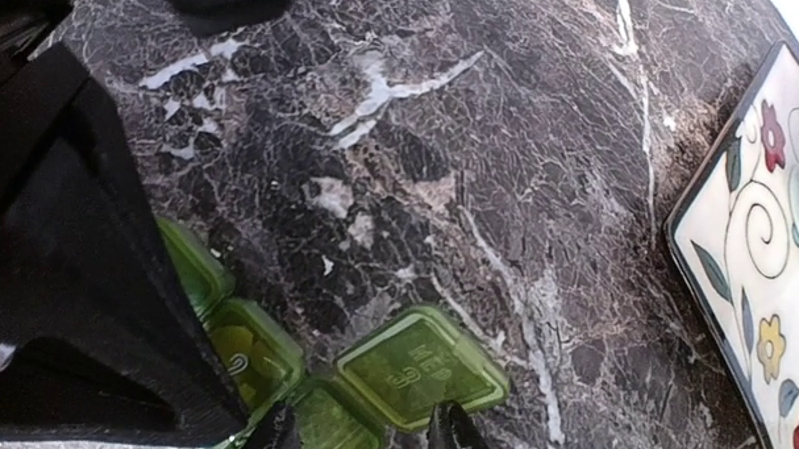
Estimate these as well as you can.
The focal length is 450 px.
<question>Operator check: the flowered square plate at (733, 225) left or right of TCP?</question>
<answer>Right, judging by the image.</answer>
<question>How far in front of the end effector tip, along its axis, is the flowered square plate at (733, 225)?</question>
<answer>Around 7.6 centimeters forward.</answer>
